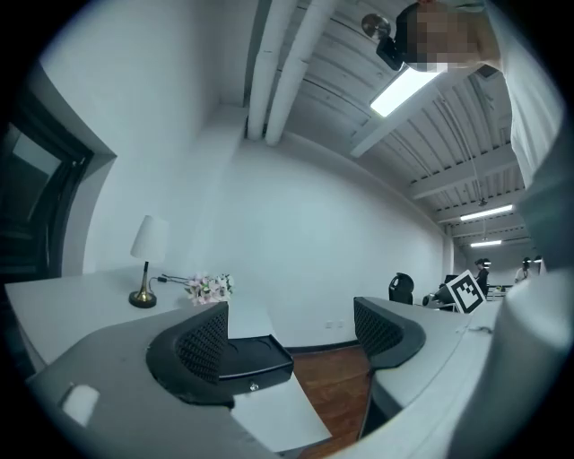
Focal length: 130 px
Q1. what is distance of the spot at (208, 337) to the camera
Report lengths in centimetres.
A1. 5.7 centimetres

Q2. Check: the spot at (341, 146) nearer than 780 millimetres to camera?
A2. no

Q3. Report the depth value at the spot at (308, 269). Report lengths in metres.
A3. 1.369 metres

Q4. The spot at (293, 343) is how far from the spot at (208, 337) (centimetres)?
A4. 167.1 centimetres

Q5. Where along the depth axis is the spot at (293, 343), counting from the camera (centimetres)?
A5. 122.6 centimetres

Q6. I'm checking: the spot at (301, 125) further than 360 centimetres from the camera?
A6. no

